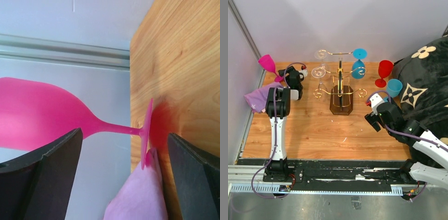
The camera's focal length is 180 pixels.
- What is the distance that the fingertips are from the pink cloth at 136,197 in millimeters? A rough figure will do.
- 83 mm
